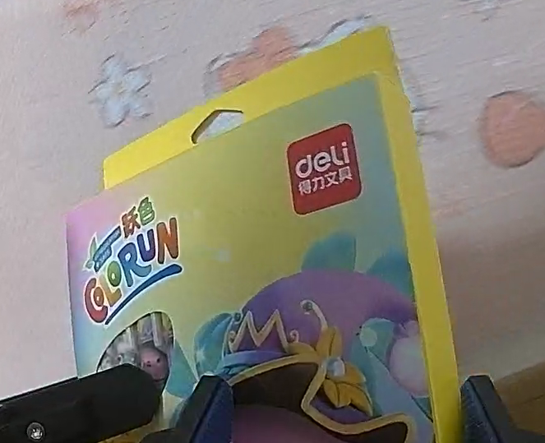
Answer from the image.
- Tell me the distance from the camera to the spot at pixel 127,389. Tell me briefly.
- Around 5.8 inches.
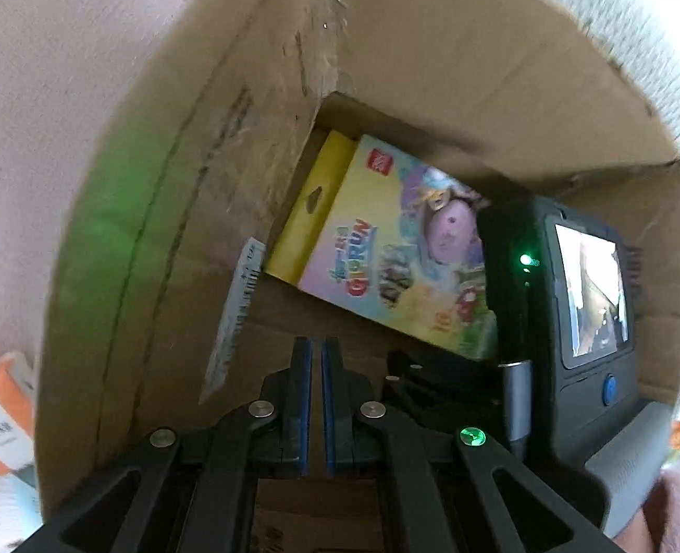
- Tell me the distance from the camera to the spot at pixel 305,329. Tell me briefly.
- Around 8.8 inches.
